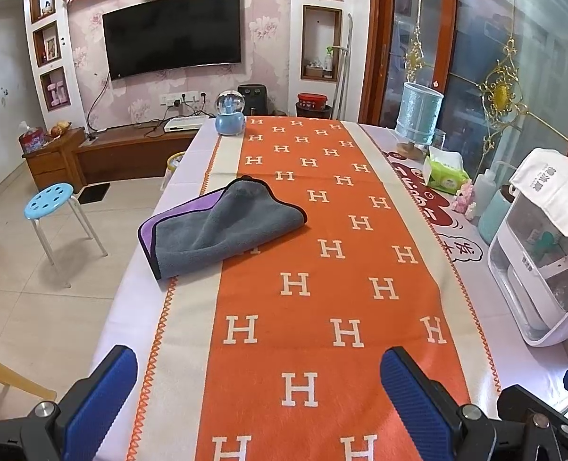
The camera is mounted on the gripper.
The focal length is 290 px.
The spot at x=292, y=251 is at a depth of 513 millimetres.
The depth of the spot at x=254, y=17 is 1800 millimetres.
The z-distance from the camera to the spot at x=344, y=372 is 342 millimetres.
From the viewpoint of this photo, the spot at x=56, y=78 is 1736 millimetres away.
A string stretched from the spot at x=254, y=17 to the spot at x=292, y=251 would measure 2148 millimetres.
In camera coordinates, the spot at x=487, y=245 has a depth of 590 millimetres.
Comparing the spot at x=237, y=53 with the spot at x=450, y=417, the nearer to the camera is the spot at x=450, y=417.
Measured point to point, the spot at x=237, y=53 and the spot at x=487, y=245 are 2120 millimetres apart.
